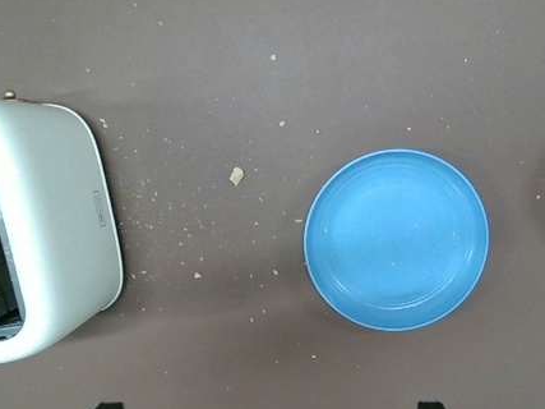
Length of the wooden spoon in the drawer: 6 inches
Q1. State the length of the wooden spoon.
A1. 6 inches

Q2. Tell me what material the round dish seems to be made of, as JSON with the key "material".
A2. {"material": "plastic"}

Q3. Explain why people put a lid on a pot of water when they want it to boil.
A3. A lid traps heat and steam, so the water boils sooner.

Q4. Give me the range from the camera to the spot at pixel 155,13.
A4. 536 mm

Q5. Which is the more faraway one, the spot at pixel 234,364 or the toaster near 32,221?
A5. The spot at pixel 234,364

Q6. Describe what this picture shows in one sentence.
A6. A blue plate and part of a white toaster sit on a brown surface scattered with crumbs.

